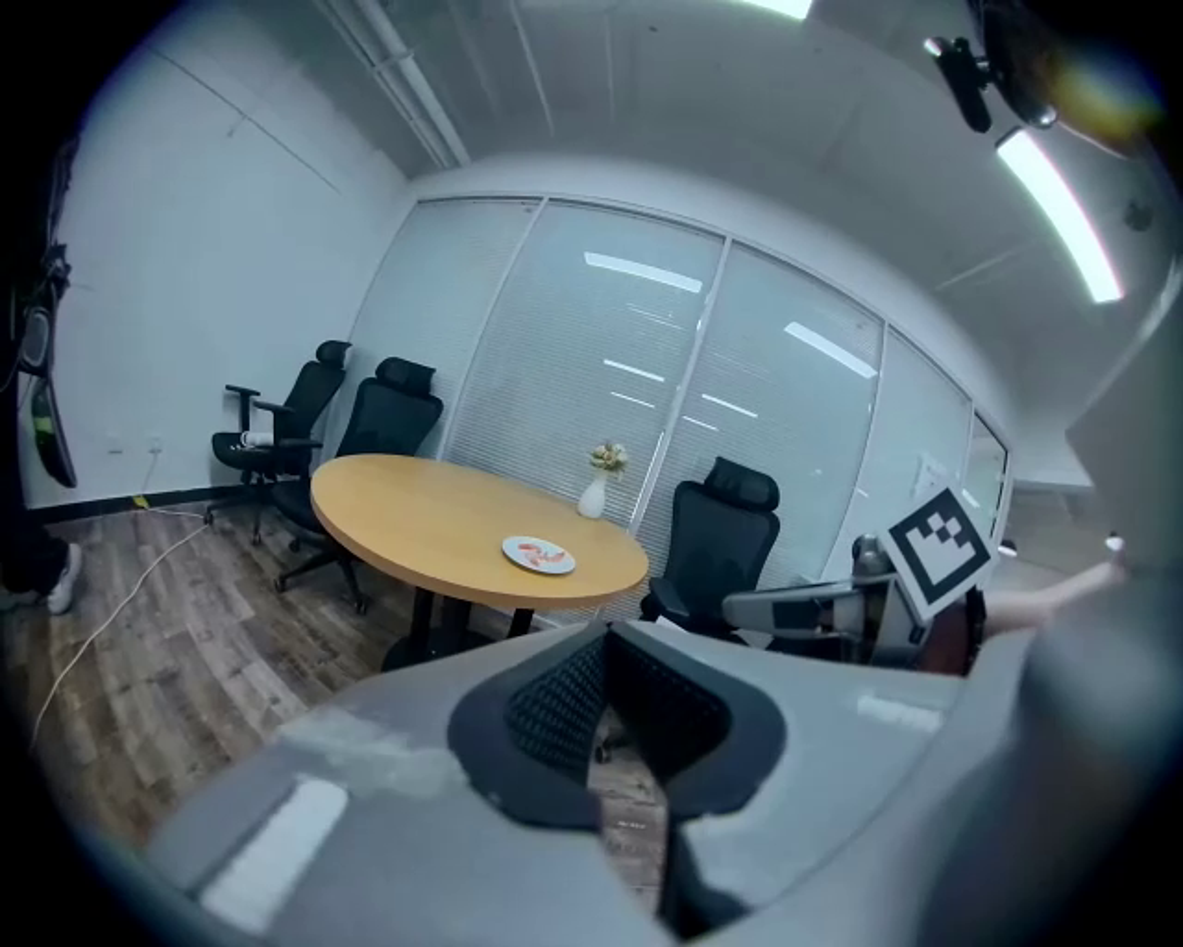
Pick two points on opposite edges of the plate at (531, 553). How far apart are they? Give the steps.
Actual span ≈ 14.7 cm
Edges: (504, 546), (574, 564)
Span in pixels = √((574 - 504)² + (564 - 546)²) = 72 px
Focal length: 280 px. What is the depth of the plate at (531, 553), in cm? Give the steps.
Distance from the camera = focal length × actual span / span in pixels = 280 × 14.7 / 72 = 57.2 cm
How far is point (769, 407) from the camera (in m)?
1.20
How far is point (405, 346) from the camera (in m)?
1.38
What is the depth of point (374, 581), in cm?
116.1
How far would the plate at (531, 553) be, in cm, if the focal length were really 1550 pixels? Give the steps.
Distance from the camera = focal length × actual span / span in pixels = 1550 × 14.7 / 72 = 316.5 cm
